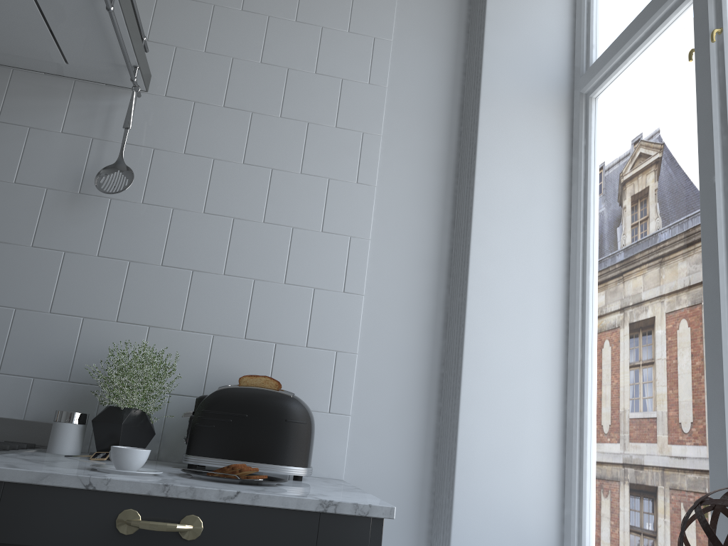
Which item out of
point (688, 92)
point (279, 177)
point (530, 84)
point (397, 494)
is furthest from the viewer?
point (530, 84)

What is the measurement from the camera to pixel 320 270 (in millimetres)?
1778

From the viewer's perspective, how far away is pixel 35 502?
972mm

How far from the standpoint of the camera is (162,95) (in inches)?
71.9

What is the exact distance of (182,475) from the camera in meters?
1.22

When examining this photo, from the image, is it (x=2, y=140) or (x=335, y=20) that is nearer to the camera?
(x=2, y=140)

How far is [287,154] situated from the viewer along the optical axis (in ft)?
6.06

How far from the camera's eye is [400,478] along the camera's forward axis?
5.51ft

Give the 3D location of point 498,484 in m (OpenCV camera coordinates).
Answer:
(0.35, 0.55, 1.63)

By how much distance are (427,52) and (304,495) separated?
4.80 ft

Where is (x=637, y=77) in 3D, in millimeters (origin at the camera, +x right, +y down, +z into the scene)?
(728, -521, 1678)

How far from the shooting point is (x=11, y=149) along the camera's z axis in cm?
171

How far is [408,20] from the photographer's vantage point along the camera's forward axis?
2.03 m

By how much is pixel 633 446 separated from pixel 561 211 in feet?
2.33

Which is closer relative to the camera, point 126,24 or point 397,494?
point 126,24

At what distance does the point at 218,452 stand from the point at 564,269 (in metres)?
1.07

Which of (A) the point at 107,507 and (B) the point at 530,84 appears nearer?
(A) the point at 107,507

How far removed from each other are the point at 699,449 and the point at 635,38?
105 cm

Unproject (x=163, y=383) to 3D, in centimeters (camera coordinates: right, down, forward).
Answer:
(-50, 27, 156)

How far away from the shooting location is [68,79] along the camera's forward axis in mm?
1789

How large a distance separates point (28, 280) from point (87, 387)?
0.32 meters

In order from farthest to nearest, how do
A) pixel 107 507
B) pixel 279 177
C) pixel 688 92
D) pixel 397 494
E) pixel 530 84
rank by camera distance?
pixel 530 84, pixel 279 177, pixel 397 494, pixel 688 92, pixel 107 507

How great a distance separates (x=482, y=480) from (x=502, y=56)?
1.26 meters
